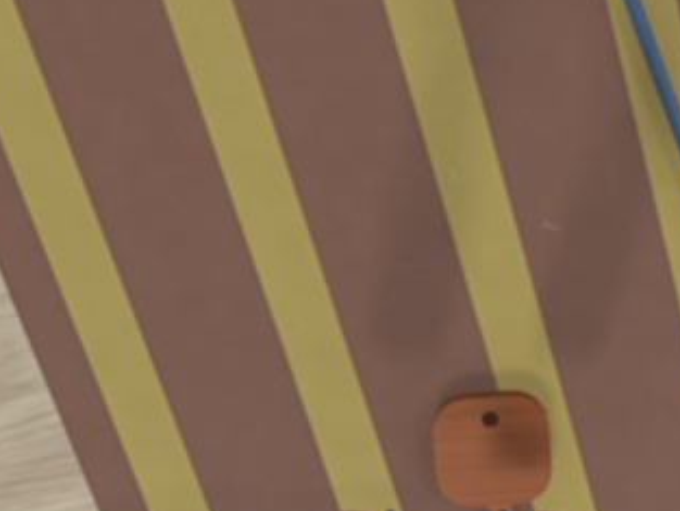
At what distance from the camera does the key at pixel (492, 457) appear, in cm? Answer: Approx. 18.6 centimetres.
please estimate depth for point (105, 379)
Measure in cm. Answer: Approx. 20.0 centimetres.
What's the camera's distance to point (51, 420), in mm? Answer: Approx. 1152 millimetres.
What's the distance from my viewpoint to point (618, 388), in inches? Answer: Approx. 7.2 inches.
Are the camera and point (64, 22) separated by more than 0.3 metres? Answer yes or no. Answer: No.
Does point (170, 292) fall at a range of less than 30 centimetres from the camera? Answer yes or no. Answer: Yes.
